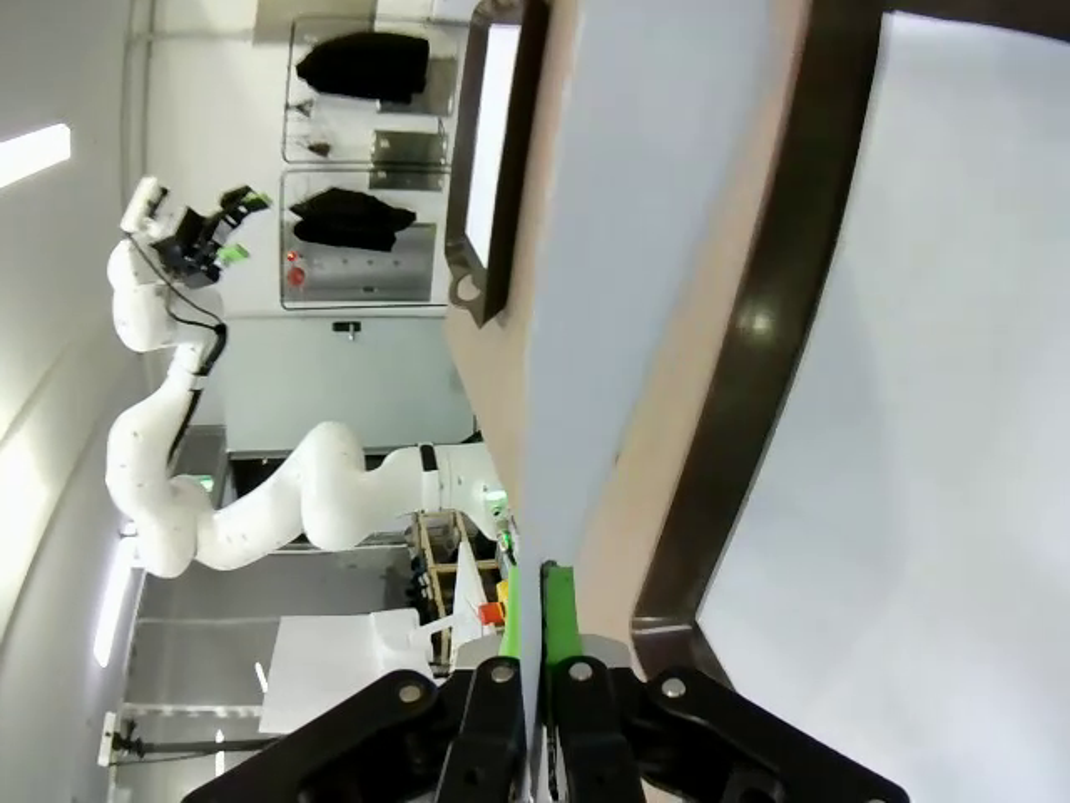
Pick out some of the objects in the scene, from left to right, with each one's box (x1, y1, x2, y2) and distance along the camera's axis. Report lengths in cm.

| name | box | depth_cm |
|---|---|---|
| black jacket | [291, 187, 416, 253] | 390.8 |
| black jacket | [296, 32, 430, 104] | 338.9 |
| white board | [701, 17, 1070, 803] | 18.1 |

